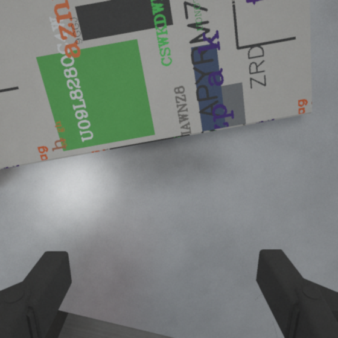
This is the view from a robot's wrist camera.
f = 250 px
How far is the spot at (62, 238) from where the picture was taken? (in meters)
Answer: 0.167 meters
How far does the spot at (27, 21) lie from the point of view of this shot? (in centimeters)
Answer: 12.4 centimeters
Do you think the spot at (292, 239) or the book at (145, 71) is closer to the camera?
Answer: the book at (145, 71)
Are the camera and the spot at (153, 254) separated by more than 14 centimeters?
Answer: yes
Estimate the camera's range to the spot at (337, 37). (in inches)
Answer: 5.6 inches
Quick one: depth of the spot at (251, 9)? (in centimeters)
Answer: 12.8 centimeters
